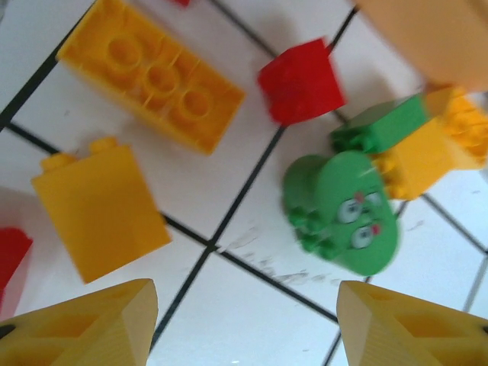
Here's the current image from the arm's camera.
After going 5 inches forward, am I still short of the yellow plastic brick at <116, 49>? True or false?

False

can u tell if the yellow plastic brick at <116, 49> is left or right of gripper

left

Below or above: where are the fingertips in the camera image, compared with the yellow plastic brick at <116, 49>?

Below

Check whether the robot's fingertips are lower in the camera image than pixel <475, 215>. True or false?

True

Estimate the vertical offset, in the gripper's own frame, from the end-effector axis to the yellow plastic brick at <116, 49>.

Up by 2.7 inches

